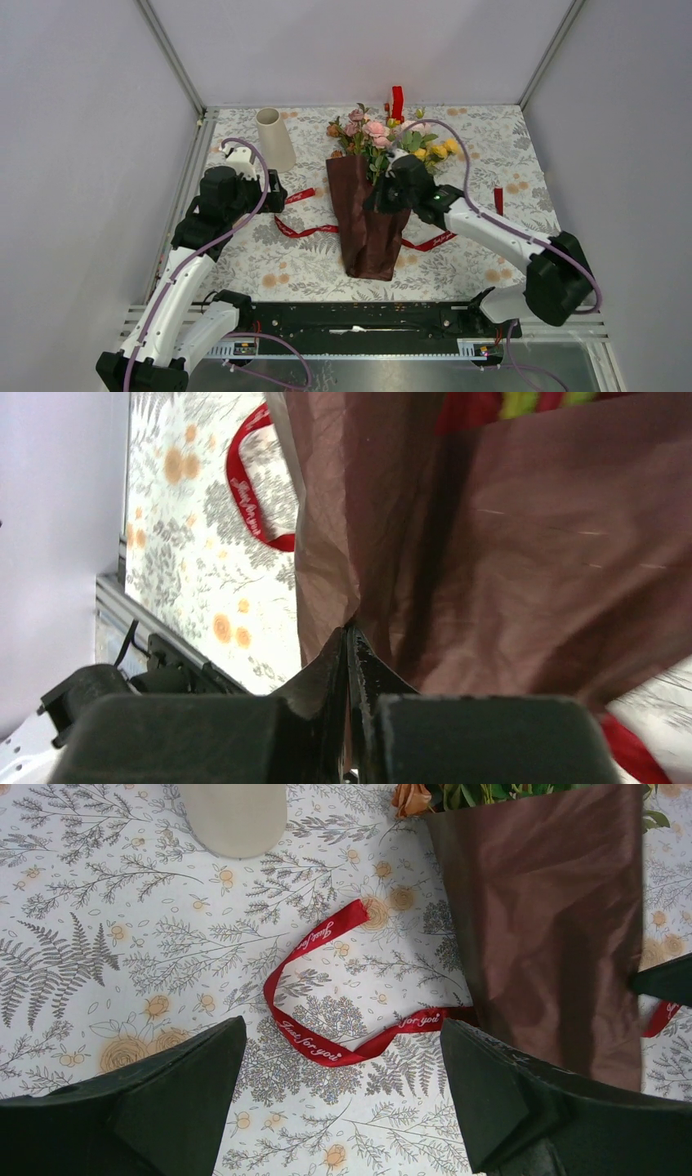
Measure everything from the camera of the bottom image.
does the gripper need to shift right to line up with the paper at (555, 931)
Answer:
Yes
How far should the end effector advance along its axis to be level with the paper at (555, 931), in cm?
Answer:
13.8 cm or so.
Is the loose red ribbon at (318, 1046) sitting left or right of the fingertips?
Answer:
Looks like left.
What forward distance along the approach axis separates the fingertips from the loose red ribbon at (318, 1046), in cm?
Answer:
9.2 cm ahead.
